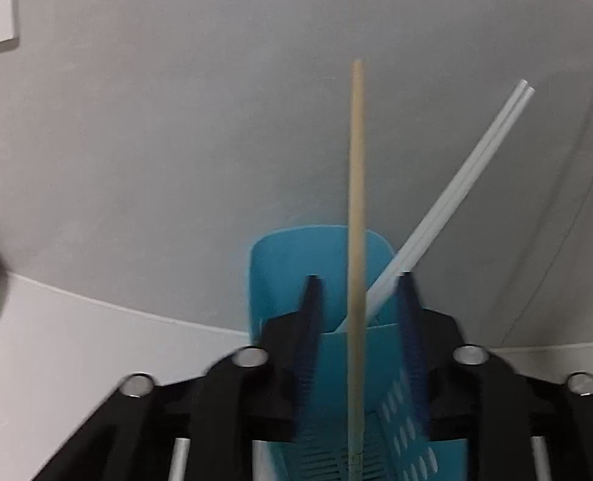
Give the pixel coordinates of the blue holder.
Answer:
(263, 285)

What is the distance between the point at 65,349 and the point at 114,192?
0.441 feet

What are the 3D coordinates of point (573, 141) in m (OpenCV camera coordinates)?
(0.145, -0.051, 0.156)

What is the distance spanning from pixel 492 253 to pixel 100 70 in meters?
0.251

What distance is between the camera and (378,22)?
5.52 inches

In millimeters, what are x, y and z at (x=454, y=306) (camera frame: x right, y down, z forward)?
(108, 48, 243)

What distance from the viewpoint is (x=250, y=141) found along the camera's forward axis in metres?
0.185

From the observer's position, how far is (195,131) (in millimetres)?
186

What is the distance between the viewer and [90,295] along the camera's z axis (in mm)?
286

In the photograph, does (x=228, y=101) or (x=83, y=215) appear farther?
(x=83, y=215)

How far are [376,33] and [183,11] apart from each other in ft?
0.295

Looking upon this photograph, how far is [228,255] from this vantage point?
23.8cm

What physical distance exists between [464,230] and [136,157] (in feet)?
0.635

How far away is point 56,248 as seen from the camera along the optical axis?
10.41 inches

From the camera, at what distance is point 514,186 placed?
0.178 metres

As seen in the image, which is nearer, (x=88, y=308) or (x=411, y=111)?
(x=411, y=111)

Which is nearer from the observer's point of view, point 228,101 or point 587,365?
point 228,101

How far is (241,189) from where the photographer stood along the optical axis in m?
0.204
